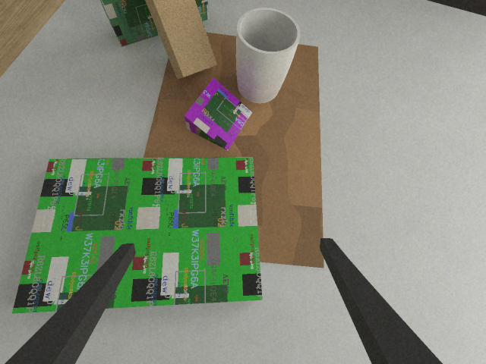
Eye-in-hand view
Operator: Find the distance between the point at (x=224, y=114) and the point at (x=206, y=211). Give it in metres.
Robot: 0.129 m
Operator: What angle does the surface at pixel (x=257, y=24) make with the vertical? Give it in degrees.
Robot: 1°
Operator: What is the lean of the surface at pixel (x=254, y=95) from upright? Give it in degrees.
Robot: 7°
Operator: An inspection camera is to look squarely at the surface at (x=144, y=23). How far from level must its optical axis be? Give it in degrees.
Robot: 0°
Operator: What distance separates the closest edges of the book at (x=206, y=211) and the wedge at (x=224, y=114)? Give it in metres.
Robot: 0.018 m
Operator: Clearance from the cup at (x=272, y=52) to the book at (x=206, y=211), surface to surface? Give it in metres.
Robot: 0.088 m
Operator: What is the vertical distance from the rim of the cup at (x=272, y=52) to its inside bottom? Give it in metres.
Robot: 0.085 m
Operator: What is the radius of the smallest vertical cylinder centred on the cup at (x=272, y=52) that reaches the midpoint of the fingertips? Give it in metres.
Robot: 0.243 m
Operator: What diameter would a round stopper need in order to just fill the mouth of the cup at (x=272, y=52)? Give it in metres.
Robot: 0.063 m
